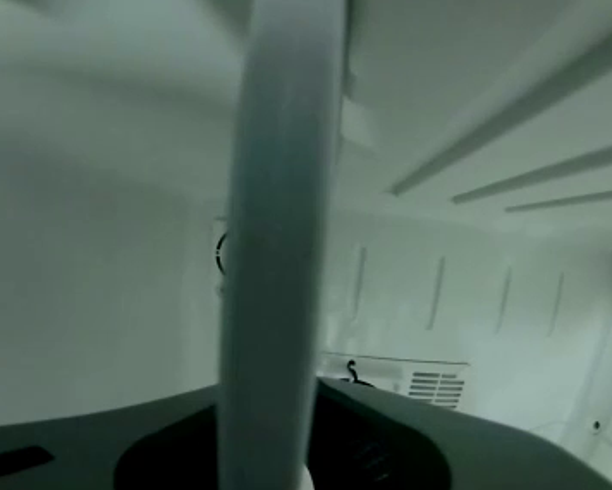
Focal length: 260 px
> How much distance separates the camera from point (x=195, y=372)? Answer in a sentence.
The camera sees point (x=195, y=372) at a depth of 19.2 centimetres.
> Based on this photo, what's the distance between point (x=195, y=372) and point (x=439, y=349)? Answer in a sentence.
The distance separating point (x=195, y=372) and point (x=439, y=349) is roughly 19.4 centimetres.
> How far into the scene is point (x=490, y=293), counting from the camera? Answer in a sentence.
Along the camera's viewing axis, point (x=490, y=293) is 17.1 centimetres out.
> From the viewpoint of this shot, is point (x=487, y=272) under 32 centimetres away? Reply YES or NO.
YES
